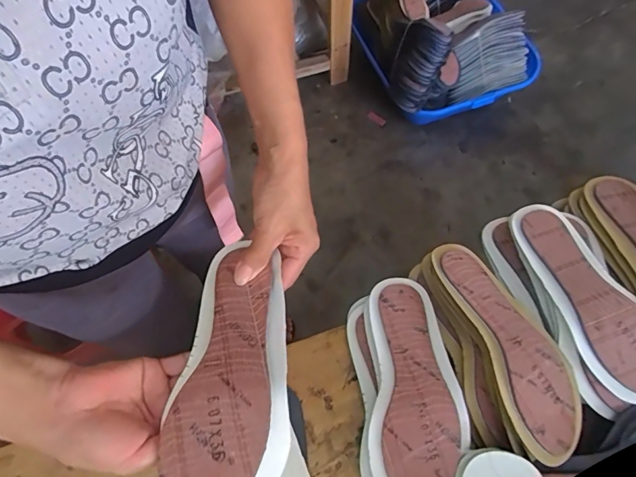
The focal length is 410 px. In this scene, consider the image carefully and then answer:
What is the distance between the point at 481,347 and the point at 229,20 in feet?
1.31

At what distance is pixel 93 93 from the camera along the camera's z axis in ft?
0.58

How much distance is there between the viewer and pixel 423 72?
4.214 ft

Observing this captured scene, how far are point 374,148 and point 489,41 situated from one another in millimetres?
511

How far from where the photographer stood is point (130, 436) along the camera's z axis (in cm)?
29.4

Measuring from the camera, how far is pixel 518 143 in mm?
1546

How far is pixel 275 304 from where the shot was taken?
36.6cm

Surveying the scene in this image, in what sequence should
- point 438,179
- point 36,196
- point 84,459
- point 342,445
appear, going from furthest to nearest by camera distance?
point 438,179 → point 342,445 → point 84,459 → point 36,196

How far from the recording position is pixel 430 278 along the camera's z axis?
51.7cm

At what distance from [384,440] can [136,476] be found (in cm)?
27.9

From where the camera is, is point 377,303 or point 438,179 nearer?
point 377,303

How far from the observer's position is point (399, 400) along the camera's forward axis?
43.2 cm

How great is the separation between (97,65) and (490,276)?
45.5 cm

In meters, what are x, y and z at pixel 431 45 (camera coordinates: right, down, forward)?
(0.340, -0.579, 1.250)

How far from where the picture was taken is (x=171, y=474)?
0.939ft

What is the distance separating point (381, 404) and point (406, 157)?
3.893 feet

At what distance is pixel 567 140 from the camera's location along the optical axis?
5.327 feet

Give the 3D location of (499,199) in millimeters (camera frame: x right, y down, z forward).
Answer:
(621, -132, 1431)

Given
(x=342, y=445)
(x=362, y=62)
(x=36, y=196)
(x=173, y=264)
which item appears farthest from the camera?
(x=362, y=62)

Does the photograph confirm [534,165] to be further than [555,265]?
Yes

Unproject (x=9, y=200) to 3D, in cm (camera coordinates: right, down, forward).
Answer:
(-13.7, -1.7, 18.2)

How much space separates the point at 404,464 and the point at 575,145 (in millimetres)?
1614
